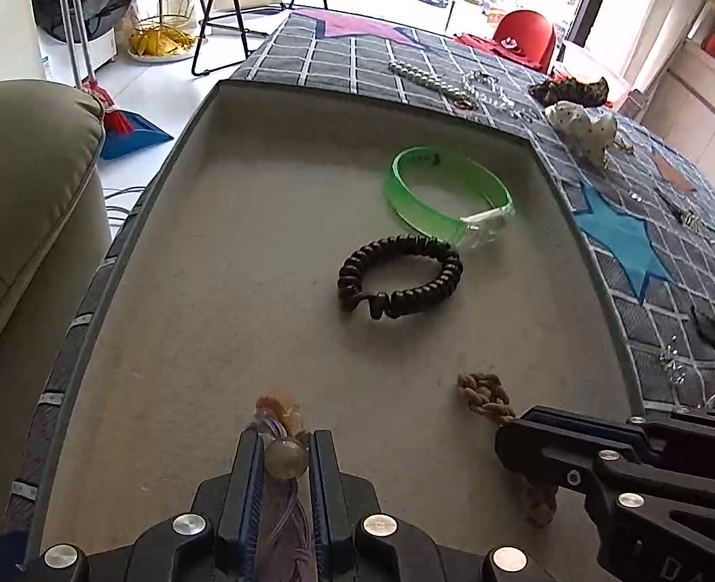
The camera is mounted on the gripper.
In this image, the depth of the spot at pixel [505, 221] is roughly 222 mm.
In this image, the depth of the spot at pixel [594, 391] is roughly 170 mm.
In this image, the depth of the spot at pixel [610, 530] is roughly 75 mm.
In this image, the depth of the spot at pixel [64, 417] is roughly 94 mm.
